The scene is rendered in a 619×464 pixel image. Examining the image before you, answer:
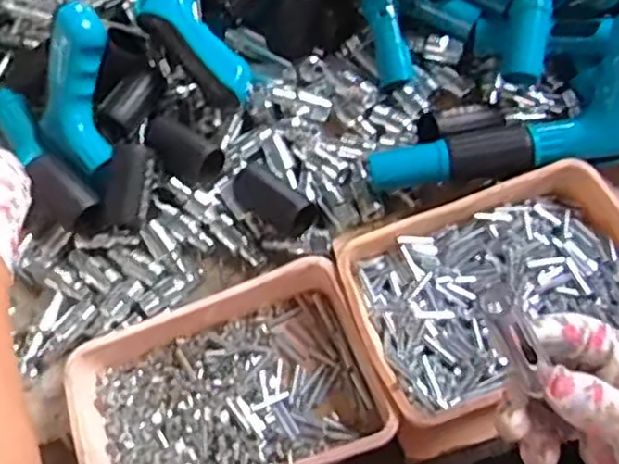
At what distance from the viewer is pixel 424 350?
457 millimetres

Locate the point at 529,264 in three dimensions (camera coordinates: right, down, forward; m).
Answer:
(0.157, 0.023, 0.483)

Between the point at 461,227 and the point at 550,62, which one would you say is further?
the point at 550,62

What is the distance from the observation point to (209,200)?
0.55 m

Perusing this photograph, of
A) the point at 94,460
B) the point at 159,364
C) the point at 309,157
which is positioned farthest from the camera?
the point at 309,157

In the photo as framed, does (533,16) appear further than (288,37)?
No

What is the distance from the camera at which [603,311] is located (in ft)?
1.52

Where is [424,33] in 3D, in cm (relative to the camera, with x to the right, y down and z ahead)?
(10.3, -17.8, 60.8)

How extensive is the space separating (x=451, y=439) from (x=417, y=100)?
0.923 feet

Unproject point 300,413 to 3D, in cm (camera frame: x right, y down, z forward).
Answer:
(-0.6, 12.9, 48.3)

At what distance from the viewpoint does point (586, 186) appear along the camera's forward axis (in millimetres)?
506

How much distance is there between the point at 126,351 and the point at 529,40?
15.51 inches

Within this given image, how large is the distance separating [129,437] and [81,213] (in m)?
0.18

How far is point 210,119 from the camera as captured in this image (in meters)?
0.58

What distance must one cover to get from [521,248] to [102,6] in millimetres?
416

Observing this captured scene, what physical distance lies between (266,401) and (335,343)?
0.07 meters

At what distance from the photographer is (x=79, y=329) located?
517 millimetres

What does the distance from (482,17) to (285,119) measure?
189 millimetres

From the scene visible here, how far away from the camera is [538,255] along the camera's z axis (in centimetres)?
48.9

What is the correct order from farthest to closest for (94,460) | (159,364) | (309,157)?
(309,157)
(159,364)
(94,460)

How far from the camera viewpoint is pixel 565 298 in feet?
1.56

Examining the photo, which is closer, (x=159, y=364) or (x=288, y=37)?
(x=159, y=364)

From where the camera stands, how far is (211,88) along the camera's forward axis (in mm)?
553
